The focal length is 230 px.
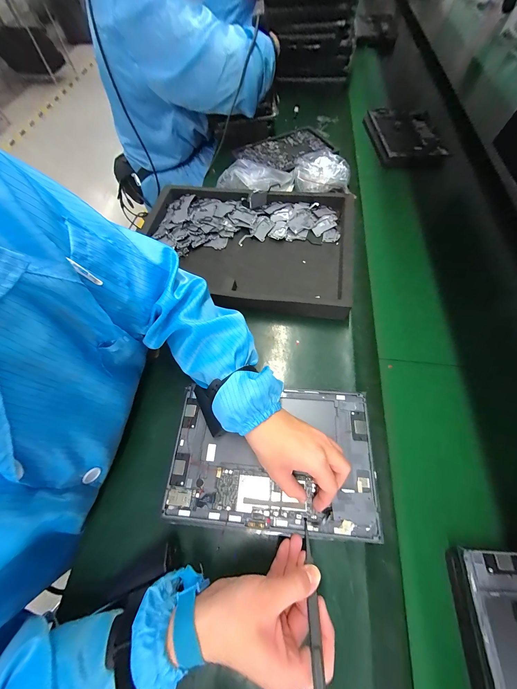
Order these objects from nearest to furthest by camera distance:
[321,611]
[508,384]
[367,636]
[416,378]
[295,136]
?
1. [321,611]
2. [367,636]
3. [416,378]
4. [508,384]
5. [295,136]

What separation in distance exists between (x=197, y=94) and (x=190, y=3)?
12.6 centimetres

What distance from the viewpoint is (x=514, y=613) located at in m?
0.244

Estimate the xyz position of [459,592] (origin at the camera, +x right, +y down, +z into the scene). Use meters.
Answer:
(0.220, 0.273, 0.257)

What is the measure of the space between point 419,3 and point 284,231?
1.780m

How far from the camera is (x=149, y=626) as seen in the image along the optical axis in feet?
0.655

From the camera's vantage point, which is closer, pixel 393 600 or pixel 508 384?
pixel 393 600

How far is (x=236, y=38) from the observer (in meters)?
0.488

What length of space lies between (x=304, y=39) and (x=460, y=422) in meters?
1.066

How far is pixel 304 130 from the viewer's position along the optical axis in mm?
657

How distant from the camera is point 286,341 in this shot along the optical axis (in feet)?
1.313

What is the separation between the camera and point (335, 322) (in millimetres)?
413

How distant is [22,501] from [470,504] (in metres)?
0.502

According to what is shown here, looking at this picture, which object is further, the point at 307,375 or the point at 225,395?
the point at 307,375

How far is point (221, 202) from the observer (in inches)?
20.64

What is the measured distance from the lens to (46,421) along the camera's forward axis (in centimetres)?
21.2

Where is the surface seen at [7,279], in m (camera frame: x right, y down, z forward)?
(-0.172, -0.044, 0.160)

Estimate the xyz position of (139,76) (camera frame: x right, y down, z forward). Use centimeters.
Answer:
(-27.4, -62.0, 54.2)

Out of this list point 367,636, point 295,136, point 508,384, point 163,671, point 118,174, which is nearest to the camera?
point 163,671

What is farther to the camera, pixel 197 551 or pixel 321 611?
pixel 197 551

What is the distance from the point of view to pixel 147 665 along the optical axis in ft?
0.600

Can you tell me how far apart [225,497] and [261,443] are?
10.2 centimetres

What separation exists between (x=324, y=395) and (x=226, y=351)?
157 mm
